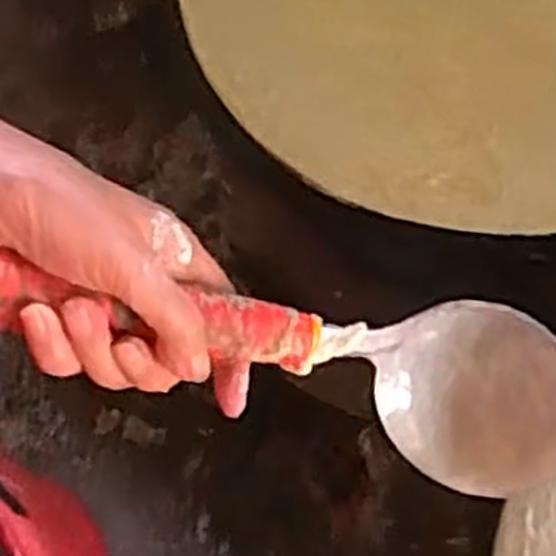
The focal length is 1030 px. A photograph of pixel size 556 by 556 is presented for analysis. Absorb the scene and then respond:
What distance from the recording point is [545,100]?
0.624 meters

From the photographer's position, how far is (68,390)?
132.2 cm

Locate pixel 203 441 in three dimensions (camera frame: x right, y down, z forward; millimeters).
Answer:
(-95, 210, 1311)

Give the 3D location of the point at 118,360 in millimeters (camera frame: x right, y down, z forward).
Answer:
(-61, 32, 395)

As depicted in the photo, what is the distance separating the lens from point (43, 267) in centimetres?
38.3

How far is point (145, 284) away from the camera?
39.2 centimetres

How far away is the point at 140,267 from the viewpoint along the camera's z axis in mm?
390

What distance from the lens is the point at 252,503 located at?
130.4 cm

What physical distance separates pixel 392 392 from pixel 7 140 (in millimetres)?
214

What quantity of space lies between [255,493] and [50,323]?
0.959m

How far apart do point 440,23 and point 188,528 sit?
2.796 ft

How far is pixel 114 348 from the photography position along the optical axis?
0.391m

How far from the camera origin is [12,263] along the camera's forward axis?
1.237 feet

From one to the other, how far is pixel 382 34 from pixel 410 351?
10.07 inches

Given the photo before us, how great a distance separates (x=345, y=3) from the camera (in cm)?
67.0

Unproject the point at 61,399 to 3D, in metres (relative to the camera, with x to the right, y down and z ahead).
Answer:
(-0.280, 0.158, 1.325)

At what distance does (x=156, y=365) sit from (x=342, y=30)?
0.335 metres
